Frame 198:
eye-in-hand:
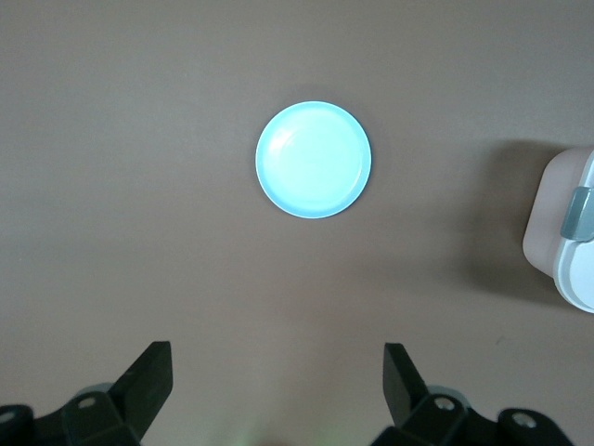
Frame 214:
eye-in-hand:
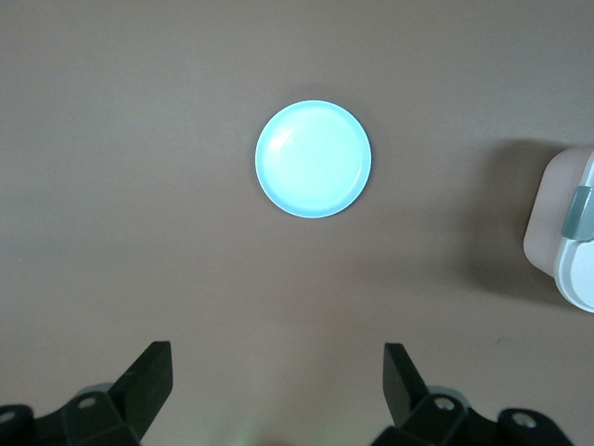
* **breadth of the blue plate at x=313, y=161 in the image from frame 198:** 18.8cm
